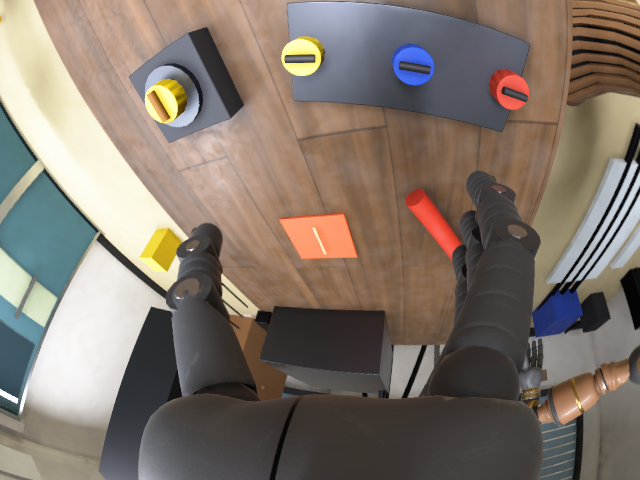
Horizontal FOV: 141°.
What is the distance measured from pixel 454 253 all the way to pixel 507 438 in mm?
128

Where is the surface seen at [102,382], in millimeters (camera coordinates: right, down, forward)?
(-2929, 1919, 2257)

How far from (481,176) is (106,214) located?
3182 millimetres

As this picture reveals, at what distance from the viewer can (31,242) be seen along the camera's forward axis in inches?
61.84

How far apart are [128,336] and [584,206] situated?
16.582ft

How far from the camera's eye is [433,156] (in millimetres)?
336

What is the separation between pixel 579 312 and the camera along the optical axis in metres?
1.529

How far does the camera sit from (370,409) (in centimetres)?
3.3

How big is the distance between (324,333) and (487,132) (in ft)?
2.231

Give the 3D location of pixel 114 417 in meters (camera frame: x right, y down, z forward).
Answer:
(-1.429, 1.235, 1.102)

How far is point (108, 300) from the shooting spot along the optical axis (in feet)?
8.627

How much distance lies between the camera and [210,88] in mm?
264

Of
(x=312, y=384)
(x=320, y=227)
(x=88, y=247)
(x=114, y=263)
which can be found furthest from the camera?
(x=114, y=263)

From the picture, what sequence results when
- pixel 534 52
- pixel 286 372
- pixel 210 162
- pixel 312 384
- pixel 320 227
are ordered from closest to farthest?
1. pixel 534 52
2. pixel 210 162
3. pixel 320 227
4. pixel 286 372
5. pixel 312 384

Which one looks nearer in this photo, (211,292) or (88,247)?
(211,292)

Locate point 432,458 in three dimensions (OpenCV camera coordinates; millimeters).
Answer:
(14, 27, 22)

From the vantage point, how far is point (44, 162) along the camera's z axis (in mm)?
1637

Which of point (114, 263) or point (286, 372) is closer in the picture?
point (286, 372)

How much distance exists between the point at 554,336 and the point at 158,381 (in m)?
4.280

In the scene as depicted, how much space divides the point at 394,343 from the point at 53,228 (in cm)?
351.5

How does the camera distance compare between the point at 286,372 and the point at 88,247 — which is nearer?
the point at 286,372

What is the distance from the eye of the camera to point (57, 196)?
1.895 meters

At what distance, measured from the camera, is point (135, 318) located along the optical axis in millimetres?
3019
